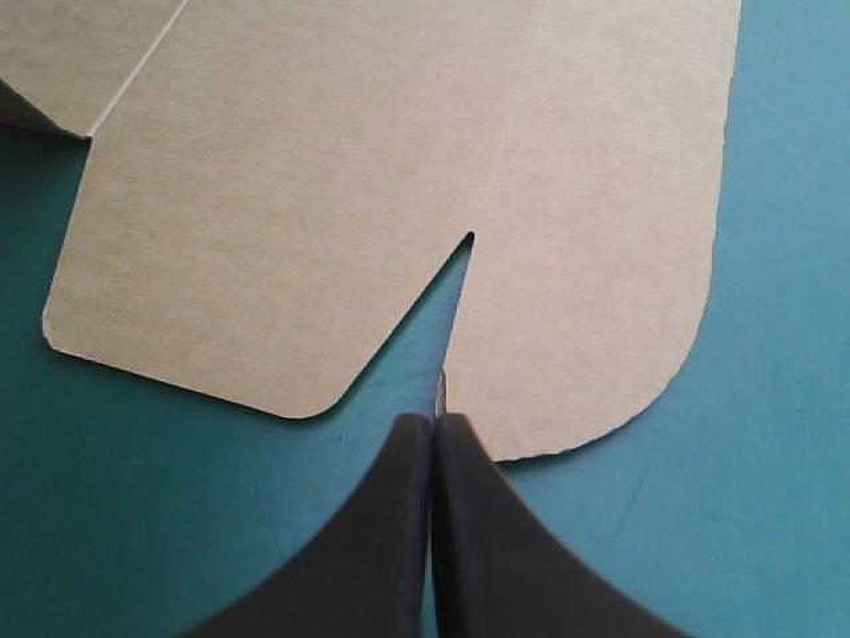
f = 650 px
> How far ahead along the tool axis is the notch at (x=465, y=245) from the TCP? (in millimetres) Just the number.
158
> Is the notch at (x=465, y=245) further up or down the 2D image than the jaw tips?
up
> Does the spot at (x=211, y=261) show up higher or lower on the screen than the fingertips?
higher
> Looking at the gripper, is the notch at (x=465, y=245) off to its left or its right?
right
